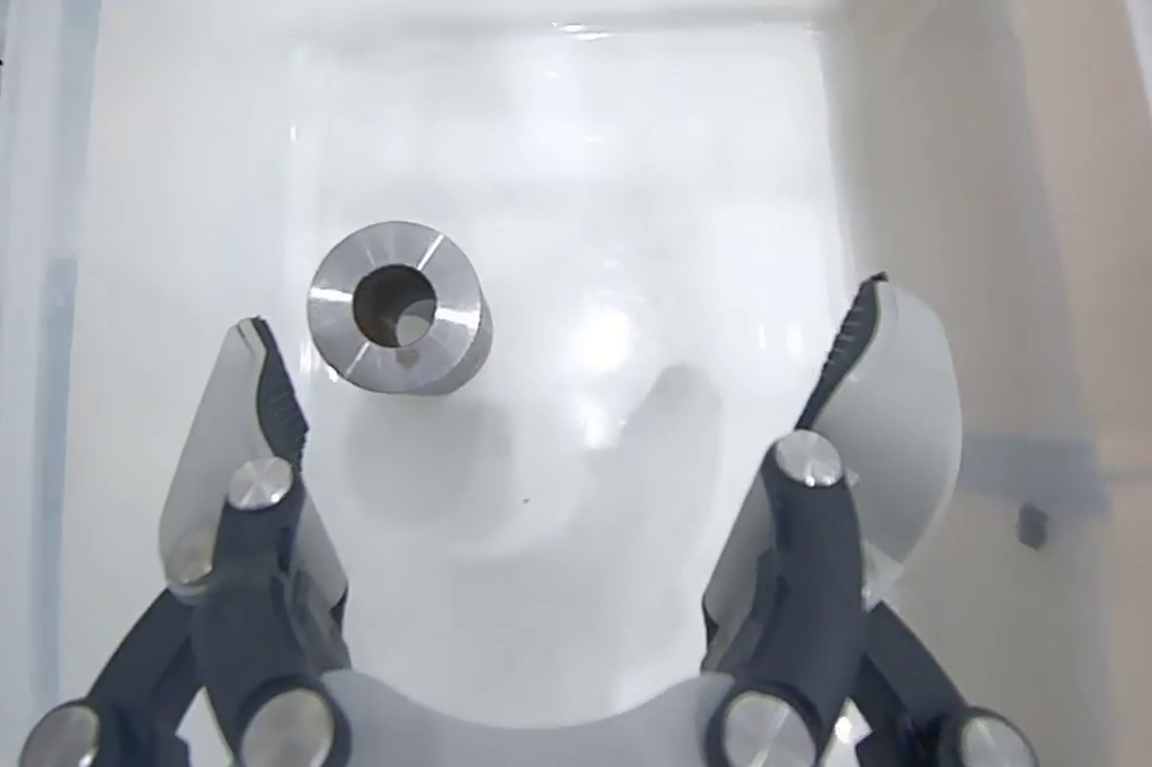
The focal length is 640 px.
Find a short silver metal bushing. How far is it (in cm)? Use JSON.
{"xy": [398, 312], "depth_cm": 14.6}
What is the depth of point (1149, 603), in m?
0.102
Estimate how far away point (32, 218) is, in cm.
9.6
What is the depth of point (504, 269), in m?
0.192
